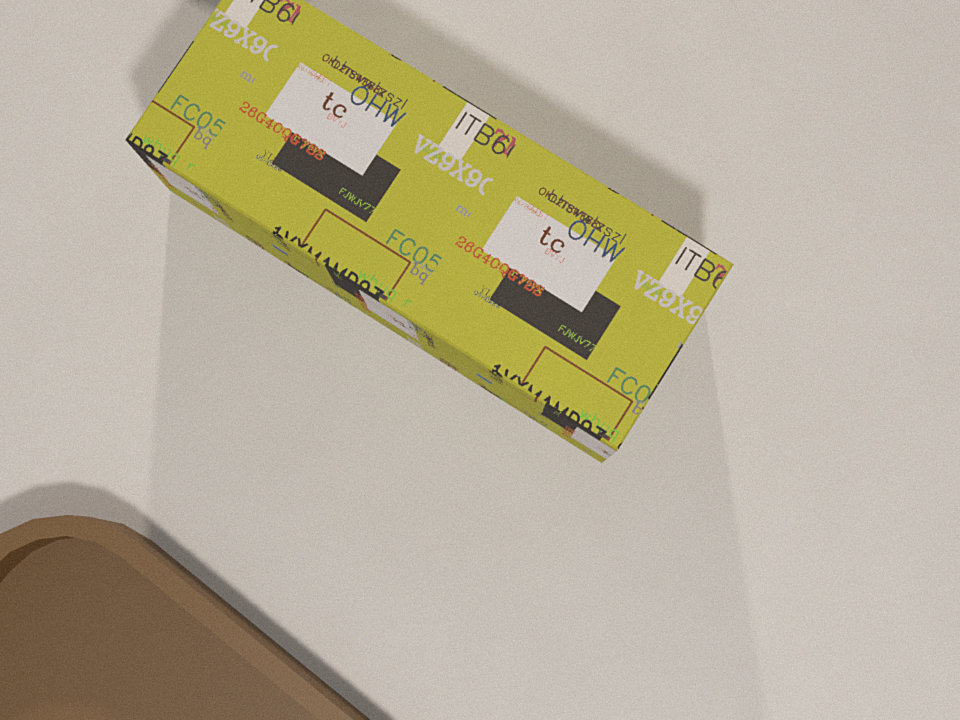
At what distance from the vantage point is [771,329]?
21.76 inches

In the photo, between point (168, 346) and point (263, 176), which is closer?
point (263, 176)

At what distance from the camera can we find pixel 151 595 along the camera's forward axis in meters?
0.54

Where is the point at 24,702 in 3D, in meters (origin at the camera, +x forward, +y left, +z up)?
(0.533, 0.167, -0.126)

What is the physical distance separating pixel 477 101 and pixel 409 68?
0.07 metres

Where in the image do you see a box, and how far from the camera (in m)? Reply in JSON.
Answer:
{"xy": [429, 216], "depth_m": 0.487}

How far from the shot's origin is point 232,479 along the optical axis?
0.55 metres

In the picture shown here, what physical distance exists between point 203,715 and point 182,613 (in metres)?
0.04

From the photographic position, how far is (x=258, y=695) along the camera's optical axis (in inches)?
20.97

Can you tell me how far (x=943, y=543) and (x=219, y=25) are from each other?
323 mm

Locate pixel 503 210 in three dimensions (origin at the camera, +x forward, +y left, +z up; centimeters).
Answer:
(48.7, -0.8, 5.0)

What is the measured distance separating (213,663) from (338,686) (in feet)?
0.15

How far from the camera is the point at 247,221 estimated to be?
19.69 inches

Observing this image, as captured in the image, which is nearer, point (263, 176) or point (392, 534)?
point (263, 176)

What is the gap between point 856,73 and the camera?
566 millimetres

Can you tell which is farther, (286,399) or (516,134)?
(286,399)

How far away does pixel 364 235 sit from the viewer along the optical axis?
19.13 inches

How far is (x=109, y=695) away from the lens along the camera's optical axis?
1.749ft
